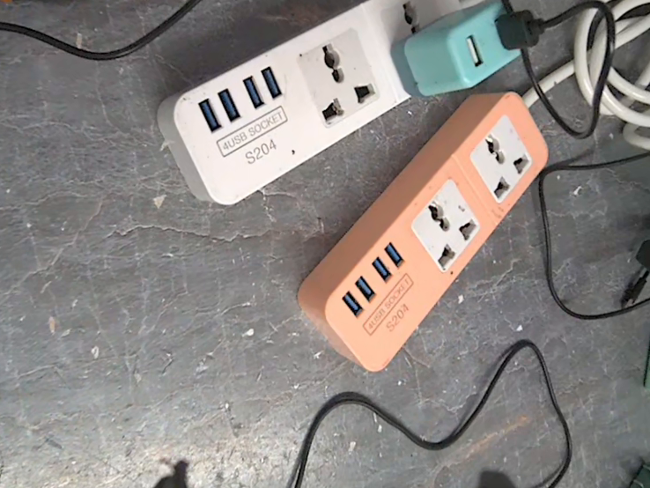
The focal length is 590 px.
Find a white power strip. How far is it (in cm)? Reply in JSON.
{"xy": [269, 112], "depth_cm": 26.0}
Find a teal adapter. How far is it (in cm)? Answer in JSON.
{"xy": [457, 50], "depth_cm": 24.9}
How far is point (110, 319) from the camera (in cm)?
26.2
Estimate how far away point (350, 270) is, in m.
0.282
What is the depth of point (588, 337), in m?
0.403
